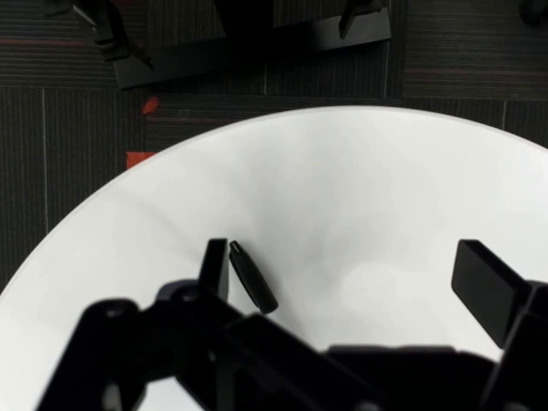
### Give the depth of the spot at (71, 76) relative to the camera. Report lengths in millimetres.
1003 millimetres.

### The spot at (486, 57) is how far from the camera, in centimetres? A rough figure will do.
The depth is 106 centimetres.

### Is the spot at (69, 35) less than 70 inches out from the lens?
yep

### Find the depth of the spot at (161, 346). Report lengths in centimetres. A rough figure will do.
Estimated at 11 centimetres.

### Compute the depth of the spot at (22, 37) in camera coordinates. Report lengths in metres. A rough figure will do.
It's about 0.99 metres away.

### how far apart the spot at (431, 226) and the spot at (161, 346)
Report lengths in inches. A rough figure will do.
~9 inches

